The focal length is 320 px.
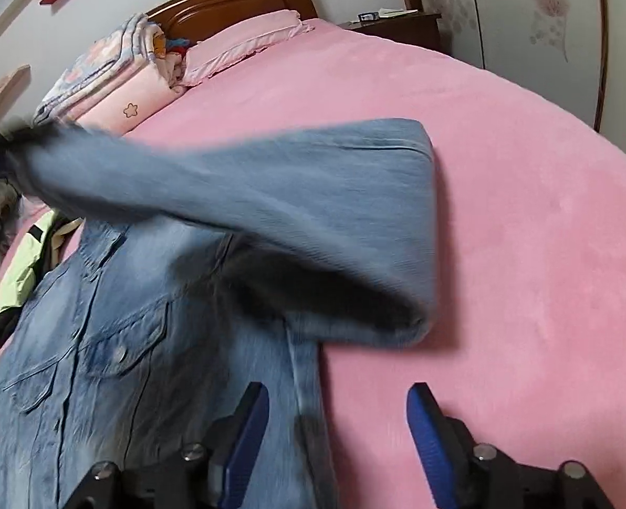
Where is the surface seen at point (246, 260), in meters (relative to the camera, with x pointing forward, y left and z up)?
(0.224, 0.047, -0.004)

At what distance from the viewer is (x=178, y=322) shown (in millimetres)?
226

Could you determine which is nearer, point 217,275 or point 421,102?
point 217,275

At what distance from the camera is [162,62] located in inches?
43.67

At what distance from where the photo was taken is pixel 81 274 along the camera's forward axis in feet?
1.25

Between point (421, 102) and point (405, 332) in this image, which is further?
point (421, 102)

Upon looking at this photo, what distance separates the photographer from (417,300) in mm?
134

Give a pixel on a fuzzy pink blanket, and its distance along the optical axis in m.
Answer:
(572, 217), 0.169 m

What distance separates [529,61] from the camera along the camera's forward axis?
888mm

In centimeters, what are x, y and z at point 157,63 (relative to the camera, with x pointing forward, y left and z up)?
(103.4, 63.7, 80.4)

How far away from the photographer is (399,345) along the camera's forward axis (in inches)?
5.81

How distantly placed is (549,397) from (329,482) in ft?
0.35

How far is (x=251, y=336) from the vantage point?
0.609 feet

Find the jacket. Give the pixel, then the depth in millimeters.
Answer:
(136,364), 217 millimeters

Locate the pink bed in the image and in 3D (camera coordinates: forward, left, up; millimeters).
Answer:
[572,270], at (144, -151, -2)

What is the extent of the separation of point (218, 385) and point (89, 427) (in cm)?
14.7

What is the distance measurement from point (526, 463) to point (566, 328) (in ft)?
0.24

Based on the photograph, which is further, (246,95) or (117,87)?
(117,87)

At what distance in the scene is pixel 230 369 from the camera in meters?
0.18

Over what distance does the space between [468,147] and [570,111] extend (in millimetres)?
1045
